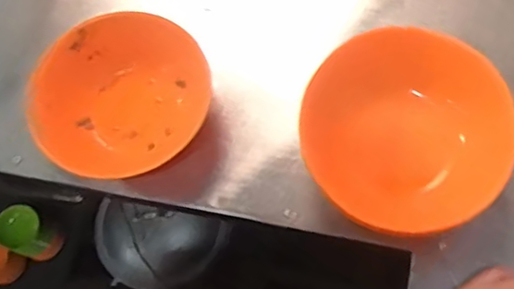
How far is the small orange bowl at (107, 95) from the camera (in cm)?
54.2
